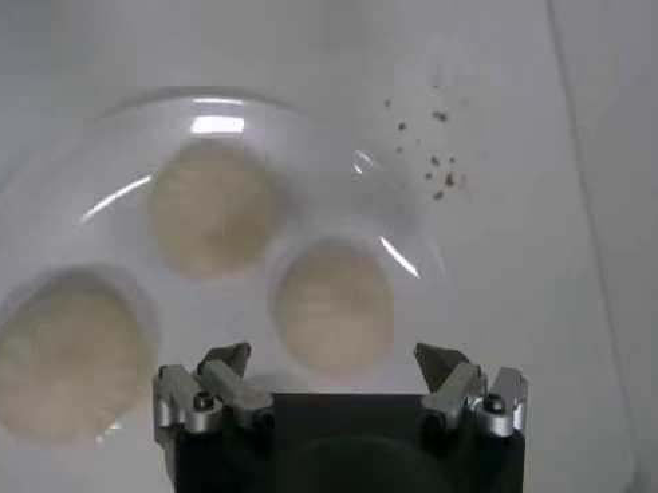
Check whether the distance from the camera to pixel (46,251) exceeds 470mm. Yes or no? no
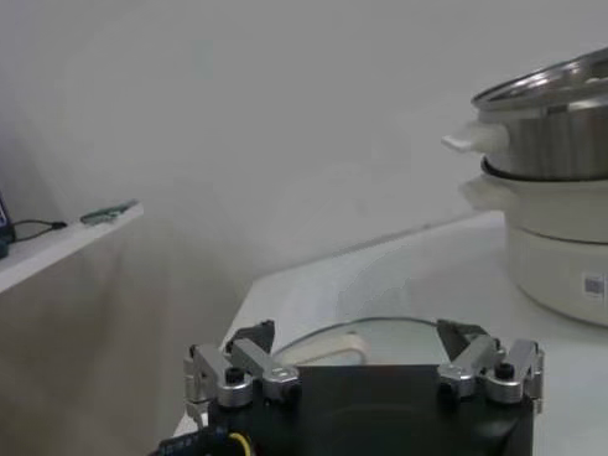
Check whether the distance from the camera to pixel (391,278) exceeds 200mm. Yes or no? yes
